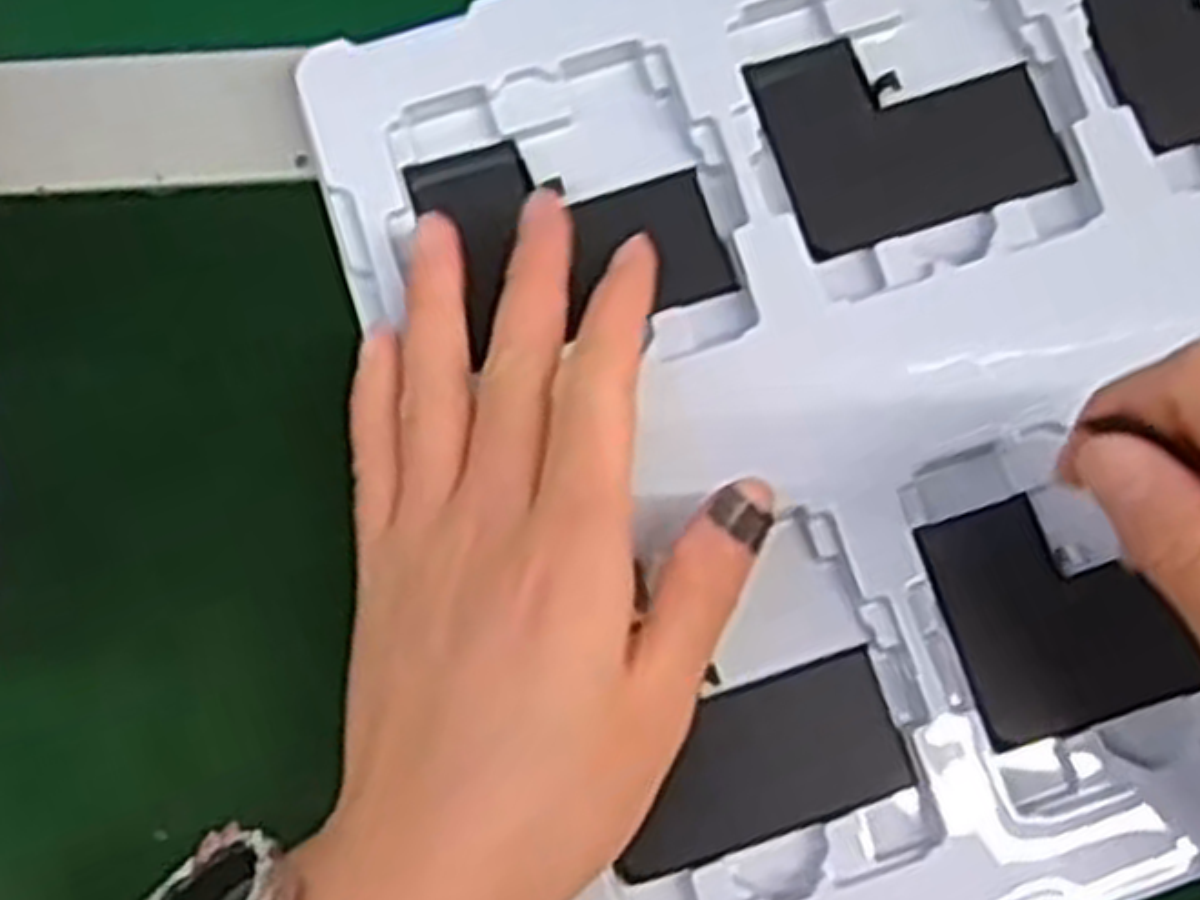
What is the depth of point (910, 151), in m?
0.407
